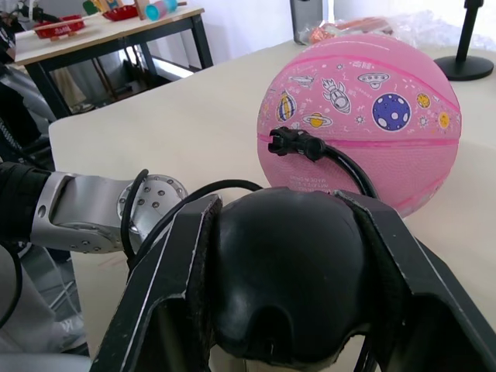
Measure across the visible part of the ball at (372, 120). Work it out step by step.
Actual size ≈ 15.8 cm
Edges: (265, 96), (458, 140)
Apparent size = √((458 − 265)² + (140 − 96)²) = 198 px
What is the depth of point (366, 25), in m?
0.690
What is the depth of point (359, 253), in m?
0.066
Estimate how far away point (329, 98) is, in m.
0.219
